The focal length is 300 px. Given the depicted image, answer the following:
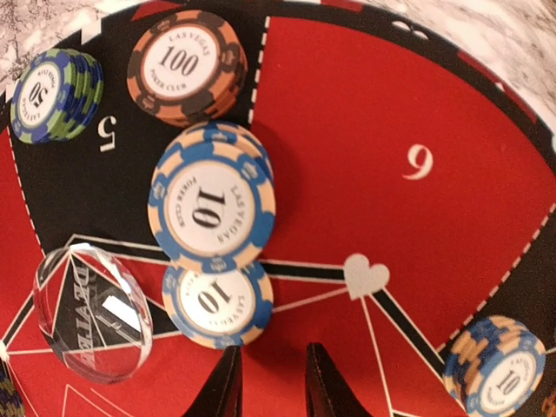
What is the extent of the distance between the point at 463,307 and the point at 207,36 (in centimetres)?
13.2

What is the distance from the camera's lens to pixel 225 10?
9.8 cm

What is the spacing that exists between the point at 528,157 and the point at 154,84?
14.3 cm

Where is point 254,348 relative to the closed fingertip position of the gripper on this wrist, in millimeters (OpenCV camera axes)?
(-7, 0, 7)

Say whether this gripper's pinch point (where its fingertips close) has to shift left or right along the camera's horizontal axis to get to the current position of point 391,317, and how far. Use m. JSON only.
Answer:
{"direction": "right", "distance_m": 0.041}

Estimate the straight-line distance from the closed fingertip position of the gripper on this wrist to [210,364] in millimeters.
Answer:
27

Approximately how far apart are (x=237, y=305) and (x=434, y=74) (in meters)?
0.109

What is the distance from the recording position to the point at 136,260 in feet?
0.341

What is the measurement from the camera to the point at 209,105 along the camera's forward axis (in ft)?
0.283

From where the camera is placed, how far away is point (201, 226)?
8.7 centimetres

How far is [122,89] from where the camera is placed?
0.103 m

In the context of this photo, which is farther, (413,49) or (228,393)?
(413,49)

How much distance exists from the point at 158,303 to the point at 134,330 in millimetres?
16

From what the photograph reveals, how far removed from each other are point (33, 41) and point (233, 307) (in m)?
0.173

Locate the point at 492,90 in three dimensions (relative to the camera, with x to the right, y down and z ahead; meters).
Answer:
(0.086, -0.045, 0.089)

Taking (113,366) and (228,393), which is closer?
(228,393)

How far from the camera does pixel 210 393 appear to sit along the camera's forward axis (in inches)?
2.54

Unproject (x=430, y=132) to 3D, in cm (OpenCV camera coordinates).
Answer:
(5.6, -2.6, 9.3)

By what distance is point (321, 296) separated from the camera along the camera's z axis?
0.098 meters

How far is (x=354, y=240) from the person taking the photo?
0.096 m

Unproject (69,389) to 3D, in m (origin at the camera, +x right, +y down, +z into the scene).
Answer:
(-0.105, 0.095, 0.111)

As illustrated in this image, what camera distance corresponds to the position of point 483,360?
7.8 centimetres

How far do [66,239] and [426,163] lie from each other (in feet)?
0.475

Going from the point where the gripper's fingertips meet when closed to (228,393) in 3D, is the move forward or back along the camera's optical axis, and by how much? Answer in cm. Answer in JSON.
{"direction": "back", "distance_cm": 2.8}
